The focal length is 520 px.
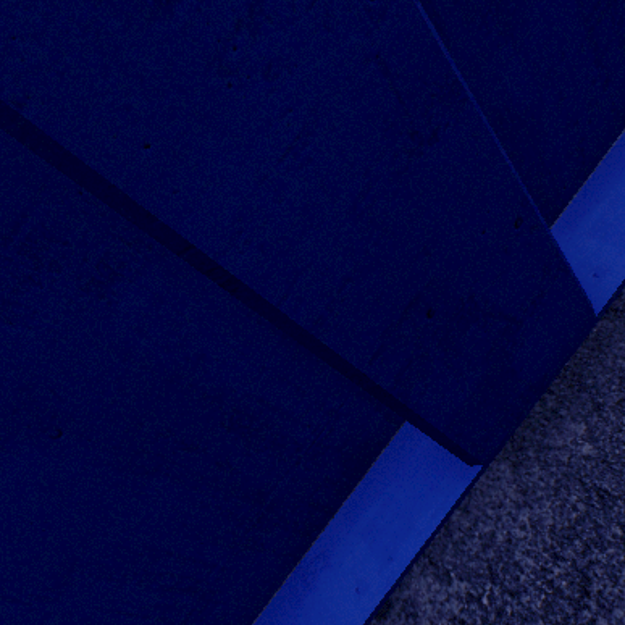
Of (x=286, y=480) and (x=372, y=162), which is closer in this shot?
(x=372, y=162)

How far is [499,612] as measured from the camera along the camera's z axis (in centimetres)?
228

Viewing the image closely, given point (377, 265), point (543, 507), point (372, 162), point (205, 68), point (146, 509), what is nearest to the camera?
point (205, 68)

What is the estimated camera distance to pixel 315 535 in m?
2.92

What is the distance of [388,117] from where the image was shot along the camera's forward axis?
1.56 metres

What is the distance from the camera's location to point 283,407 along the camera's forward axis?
95.7 inches

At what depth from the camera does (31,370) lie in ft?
5.67

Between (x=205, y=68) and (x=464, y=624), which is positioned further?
(x=464, y=624)

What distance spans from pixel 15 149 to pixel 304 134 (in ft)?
2.83

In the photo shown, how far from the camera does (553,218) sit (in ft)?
9.88

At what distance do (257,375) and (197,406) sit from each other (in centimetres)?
29

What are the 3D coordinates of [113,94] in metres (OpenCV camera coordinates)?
(-0.45, -0.49, 1.13)

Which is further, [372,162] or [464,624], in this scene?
[464,624]

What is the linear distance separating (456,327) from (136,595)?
1907 millimetres

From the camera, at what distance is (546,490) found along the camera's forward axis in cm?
242

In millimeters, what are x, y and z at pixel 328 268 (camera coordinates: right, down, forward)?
(45, -136, 1639)

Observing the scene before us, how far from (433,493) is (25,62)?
2.49 meters

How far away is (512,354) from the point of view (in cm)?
237

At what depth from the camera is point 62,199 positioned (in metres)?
1.59

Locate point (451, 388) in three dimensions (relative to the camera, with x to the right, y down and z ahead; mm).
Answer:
(574, 320, 2221)

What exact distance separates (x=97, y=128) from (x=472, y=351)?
167 centimetres

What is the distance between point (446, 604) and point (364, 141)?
2098 mm

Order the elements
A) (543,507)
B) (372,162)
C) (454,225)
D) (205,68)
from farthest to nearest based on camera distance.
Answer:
(543,507), (454,225), (372,162), (205,68)
